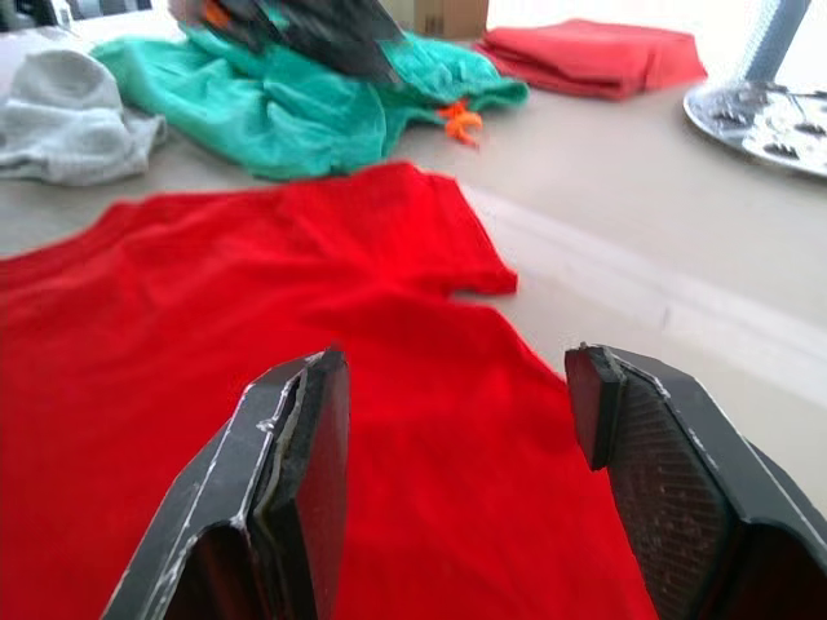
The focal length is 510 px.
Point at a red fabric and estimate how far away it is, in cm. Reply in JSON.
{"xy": [578, 57], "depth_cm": 48.7}
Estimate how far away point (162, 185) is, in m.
0.333
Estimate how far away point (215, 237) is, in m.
0.276
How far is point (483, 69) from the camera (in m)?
0.449
